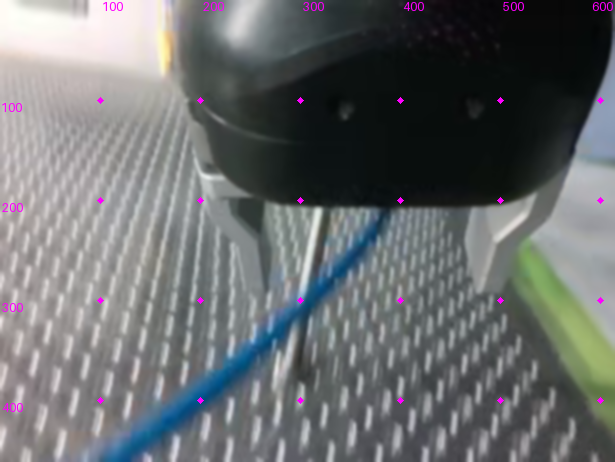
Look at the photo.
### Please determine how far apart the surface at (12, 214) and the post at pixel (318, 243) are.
20.1 centimeters

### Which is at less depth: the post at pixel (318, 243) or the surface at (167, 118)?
The post at pixel (318, 243)

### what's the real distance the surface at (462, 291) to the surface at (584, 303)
9.0 centimeters

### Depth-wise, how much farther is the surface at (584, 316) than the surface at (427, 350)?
6.5 centimeters

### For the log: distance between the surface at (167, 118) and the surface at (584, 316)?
38.9 centimeters

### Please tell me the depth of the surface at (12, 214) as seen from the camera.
34.5 centimeters

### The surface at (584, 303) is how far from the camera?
38.3 centimeters

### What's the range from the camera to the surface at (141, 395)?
23.9 centimeters

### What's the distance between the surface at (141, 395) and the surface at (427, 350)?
14.4 centimeters

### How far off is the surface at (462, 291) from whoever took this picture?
36.4 centimeters

